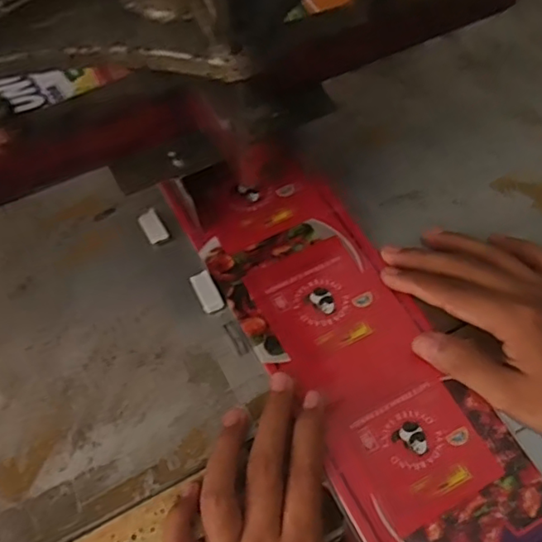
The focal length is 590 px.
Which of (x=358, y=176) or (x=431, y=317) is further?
(x=358, y=176)

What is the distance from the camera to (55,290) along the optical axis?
16.22 inches

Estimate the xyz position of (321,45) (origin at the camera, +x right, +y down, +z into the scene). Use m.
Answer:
(0.037, -0.150, 0.420)

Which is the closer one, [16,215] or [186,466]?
[186,466]

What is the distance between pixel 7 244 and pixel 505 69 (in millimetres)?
411

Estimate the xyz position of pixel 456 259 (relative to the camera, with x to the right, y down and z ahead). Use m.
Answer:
(0.119, -0.007, 0.365)

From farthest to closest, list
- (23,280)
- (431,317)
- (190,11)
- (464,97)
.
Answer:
(464,97) → (23,280) → (431,317) → (190,11)

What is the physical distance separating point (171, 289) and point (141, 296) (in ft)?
0.065

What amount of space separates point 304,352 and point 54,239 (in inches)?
7.74

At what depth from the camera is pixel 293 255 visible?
0.405 meters

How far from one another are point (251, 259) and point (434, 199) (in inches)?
5.48

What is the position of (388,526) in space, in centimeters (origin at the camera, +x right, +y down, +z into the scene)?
(6.3, 13.8, 29.6)

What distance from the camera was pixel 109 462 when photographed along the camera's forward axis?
34.1 cm

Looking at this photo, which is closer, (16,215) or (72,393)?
(72,393)

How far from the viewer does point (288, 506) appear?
0.305m

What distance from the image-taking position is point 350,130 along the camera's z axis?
481 millimetres

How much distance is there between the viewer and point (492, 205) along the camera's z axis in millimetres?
409

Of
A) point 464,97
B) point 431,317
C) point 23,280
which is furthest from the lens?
point 464,97

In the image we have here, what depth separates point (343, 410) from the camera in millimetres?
336

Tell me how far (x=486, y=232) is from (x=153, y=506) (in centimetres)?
27.6

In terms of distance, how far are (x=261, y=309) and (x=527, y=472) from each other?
0.190m

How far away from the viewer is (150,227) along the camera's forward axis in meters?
0.426

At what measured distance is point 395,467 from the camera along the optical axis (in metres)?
0.313
